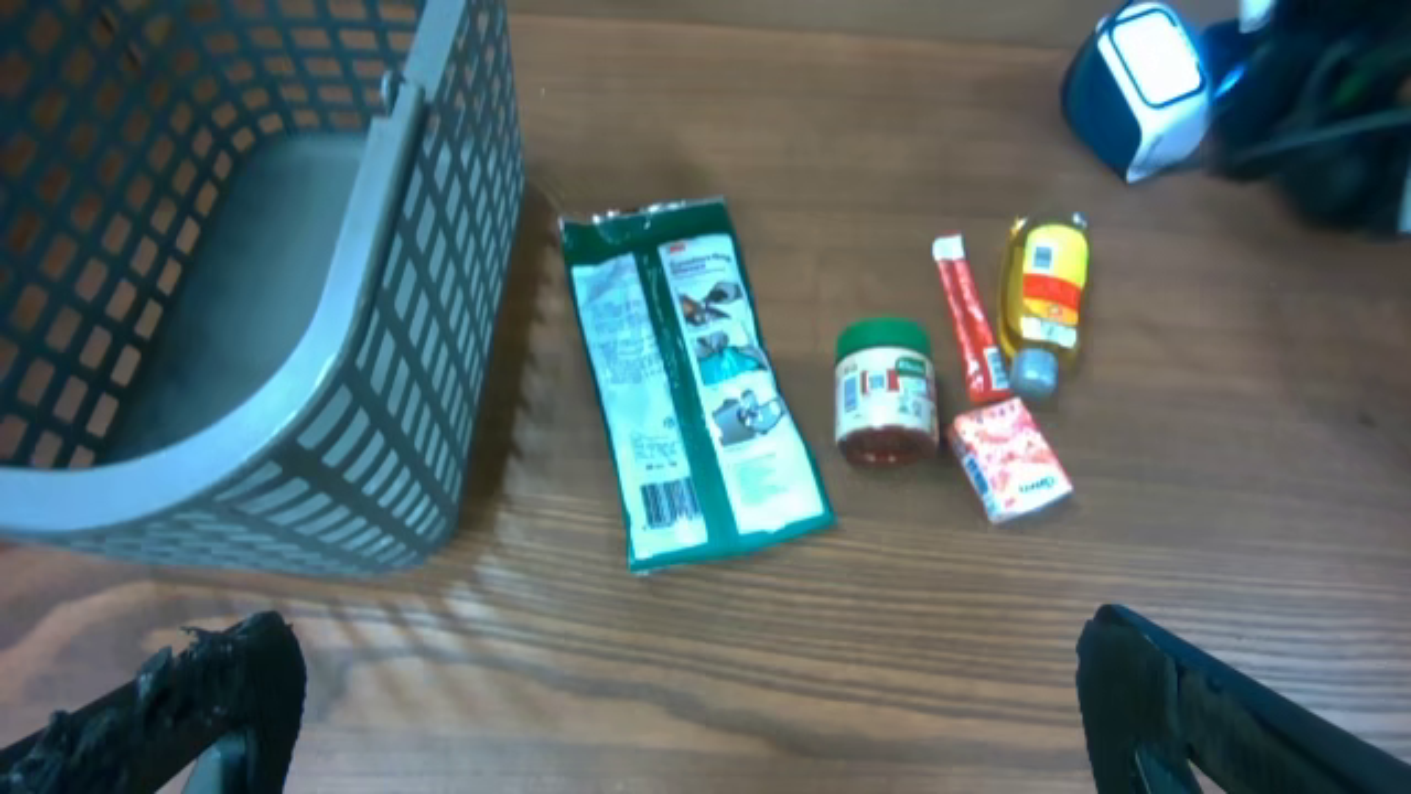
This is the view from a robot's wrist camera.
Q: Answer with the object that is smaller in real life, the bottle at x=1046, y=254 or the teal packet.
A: The bottle
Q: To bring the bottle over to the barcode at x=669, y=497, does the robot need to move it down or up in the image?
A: Down
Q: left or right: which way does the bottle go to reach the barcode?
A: Left
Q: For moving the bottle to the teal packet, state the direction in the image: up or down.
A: Down
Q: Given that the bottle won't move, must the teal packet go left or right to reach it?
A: Right
